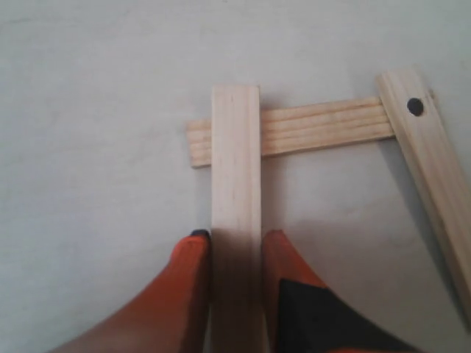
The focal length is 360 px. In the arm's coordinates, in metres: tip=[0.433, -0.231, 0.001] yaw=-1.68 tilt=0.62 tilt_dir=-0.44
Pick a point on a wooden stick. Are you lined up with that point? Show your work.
Wooden stick: at (235, 169)
Spot straight below the gripper: (230, 254)
Gap right in the picture ≈ -0.002 m
Gap up in the picture ≈ 0.029 m
Picture right, in the arm's axes = (cos(yaw), sin(yaw)) = (cos(-1.68), sin(-1.68)) = (-0.109, -0.994)
Picture up, in the arm's axes = (-sin(yaw), cos(yaw)) = (0.994, -0.109)
Move = gap right · picture right + gap up · picture up = -0.002 · (-0.109, -0.994) + 0.029 · (0.994, -0.109) = (0.029, -0.001) m
Target = tip + move = (0.433, -0.231) + (0.029, -0.001) = (0.462, -0.232) m
Distance to move = √(0.029² + (-0.001)²) = 0.029 m
Lined up (within 0.02 m)? 0.029 ≥ 0.02, so no
